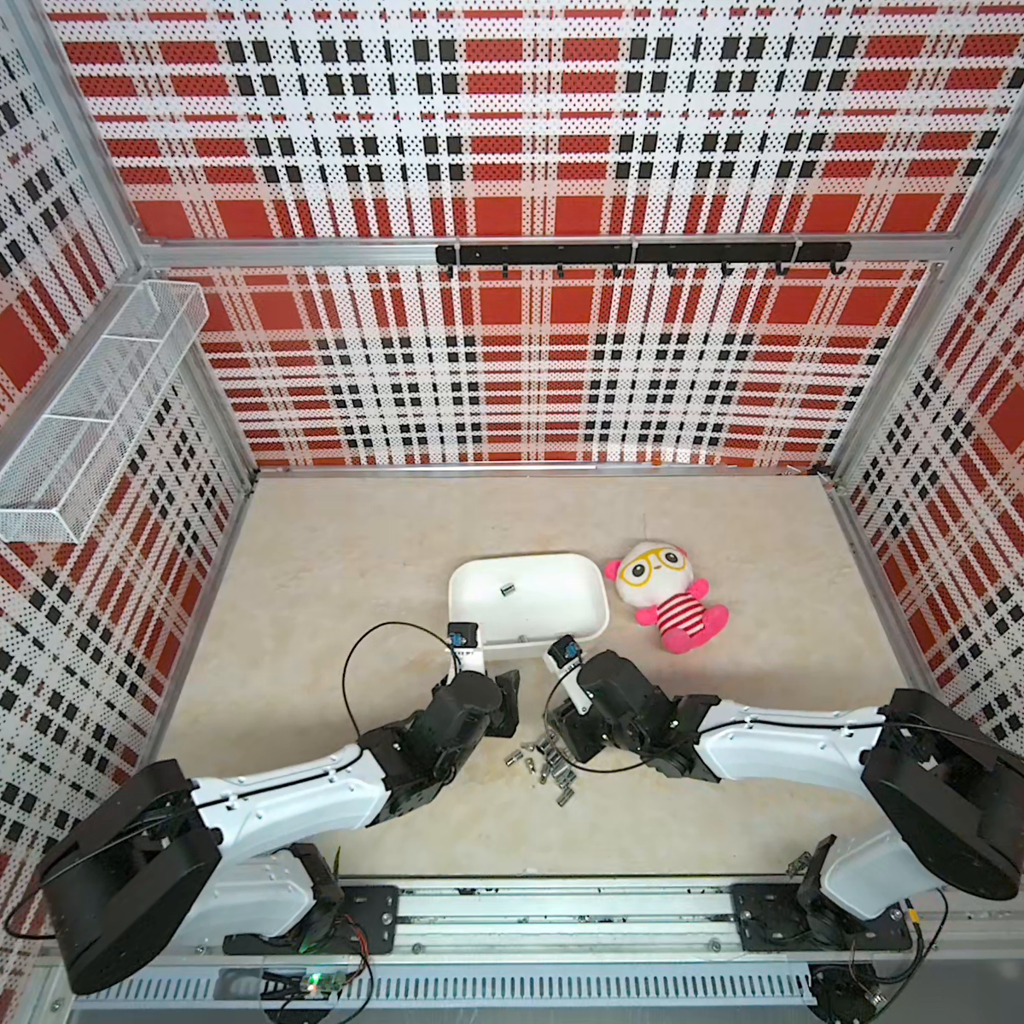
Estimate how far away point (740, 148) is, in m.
0.828
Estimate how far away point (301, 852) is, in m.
0.666
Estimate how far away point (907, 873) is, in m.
0.525
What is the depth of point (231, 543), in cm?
117.2
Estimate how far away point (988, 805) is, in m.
0.450
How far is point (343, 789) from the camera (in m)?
0.554
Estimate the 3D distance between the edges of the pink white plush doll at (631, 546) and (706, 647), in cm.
19.2
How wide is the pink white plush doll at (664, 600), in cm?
11.5
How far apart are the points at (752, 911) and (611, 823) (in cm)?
18.8
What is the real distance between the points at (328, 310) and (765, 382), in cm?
77.0
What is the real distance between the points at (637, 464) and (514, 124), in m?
0.668
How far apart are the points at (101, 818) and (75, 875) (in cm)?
3.7
